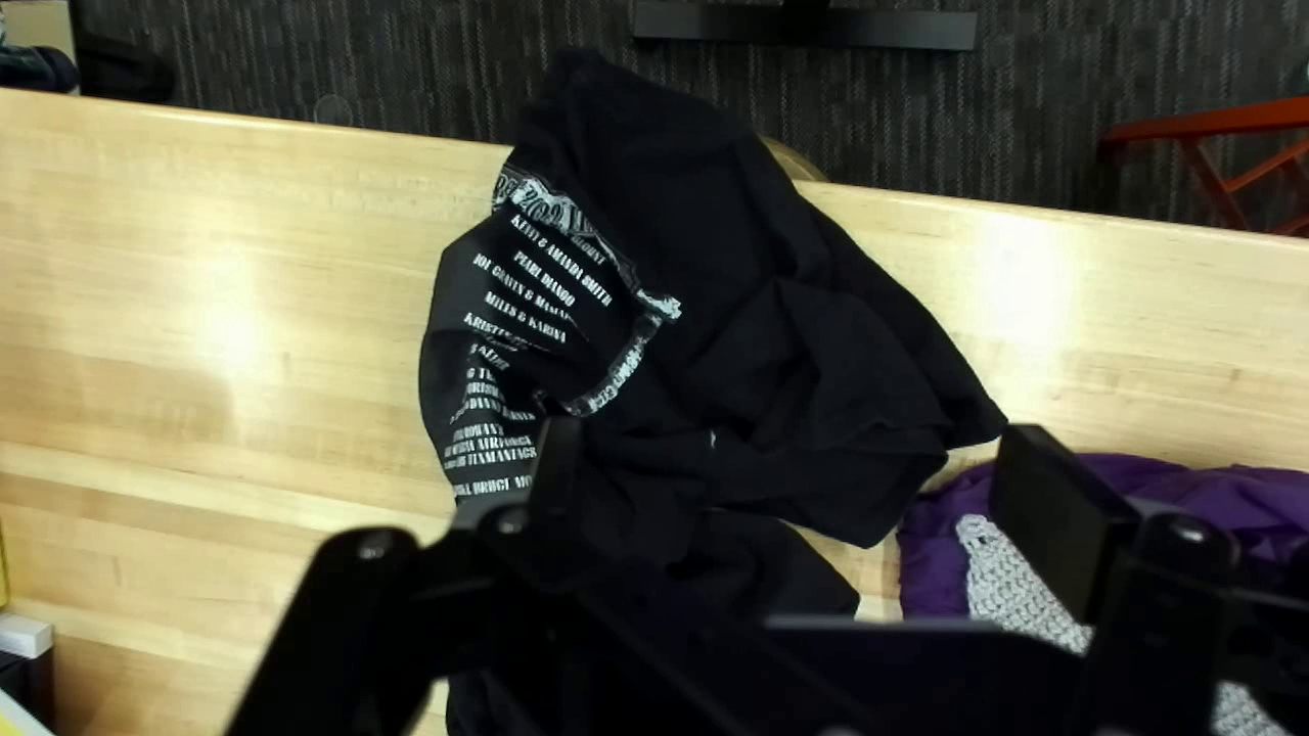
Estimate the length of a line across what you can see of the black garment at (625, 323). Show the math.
Real span ≈ 30.6 cm
Edges: (465, 235), (918, 485)
Span in the image = √((918 − 465)² + (485 − 235)²) = 517 px
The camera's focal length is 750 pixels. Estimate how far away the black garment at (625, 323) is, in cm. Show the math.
Distance from the camera = focal length × real span ÷ span in the image = 750 × 30.6 ÷ 517 = 44.4 cm
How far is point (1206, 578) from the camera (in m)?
0.102
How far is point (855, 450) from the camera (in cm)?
43.7
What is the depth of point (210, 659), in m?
0.594
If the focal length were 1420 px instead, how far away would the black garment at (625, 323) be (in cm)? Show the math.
Distance from the camera = focal length × real span ÷ span in the image = 1420 × 30.6 ÷ 517 = 84.0 cm
